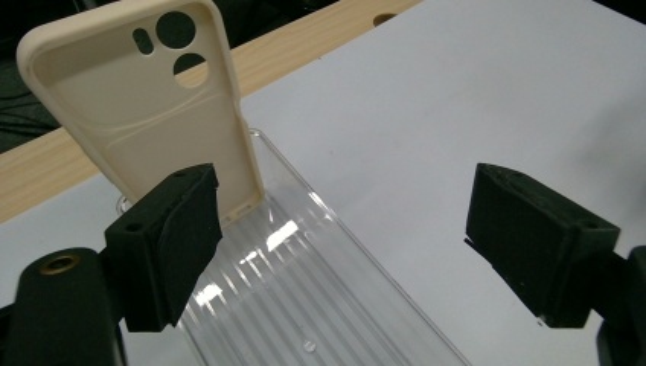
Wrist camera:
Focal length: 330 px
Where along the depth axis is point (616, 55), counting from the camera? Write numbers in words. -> forty-one centimetres
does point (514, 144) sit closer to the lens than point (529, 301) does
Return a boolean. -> false
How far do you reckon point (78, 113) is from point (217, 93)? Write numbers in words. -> seven centimetres
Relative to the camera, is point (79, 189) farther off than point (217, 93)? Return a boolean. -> true
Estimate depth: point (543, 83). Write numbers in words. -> thirty-eight centimetres
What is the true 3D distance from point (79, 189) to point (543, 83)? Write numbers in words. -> forty-nine centimetres
